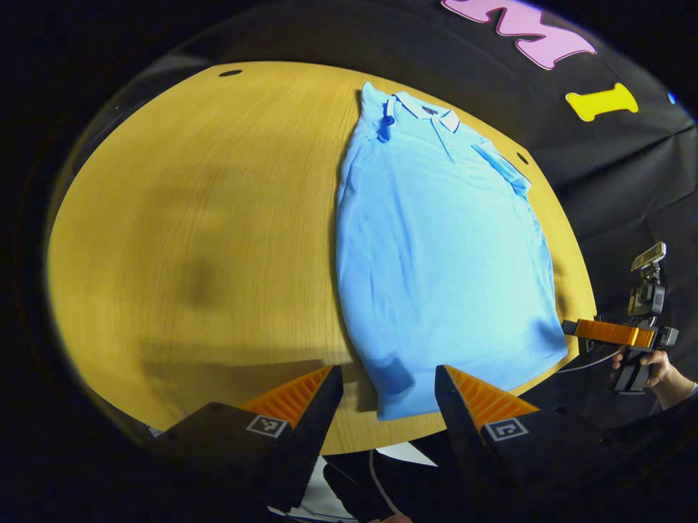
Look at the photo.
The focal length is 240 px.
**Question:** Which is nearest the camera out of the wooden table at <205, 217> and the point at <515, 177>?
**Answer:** the wooden table at <205, 217>

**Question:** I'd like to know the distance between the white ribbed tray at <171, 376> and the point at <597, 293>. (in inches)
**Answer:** not in this picture

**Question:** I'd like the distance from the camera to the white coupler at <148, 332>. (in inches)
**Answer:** not in the image

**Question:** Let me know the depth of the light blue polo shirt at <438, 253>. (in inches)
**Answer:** 8.6 inches

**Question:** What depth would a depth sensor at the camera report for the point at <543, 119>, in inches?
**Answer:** 16.2 inches

